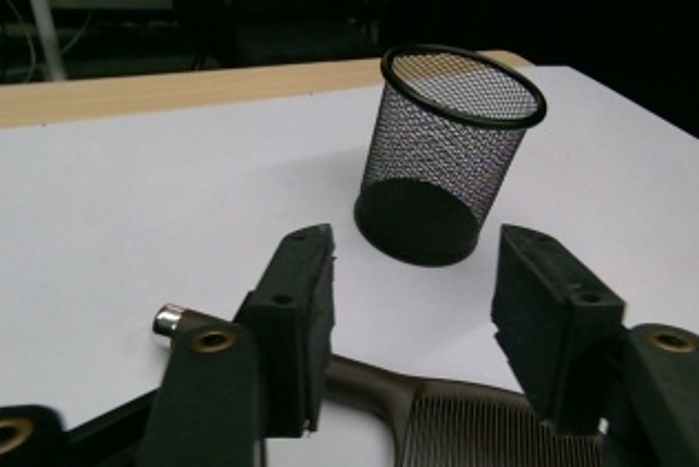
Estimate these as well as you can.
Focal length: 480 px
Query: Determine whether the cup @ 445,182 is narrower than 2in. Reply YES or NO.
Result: NO
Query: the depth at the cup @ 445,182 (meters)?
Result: 0.248m
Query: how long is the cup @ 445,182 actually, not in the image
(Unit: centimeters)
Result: 12.7cm
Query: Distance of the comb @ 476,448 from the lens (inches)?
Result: 8.0in
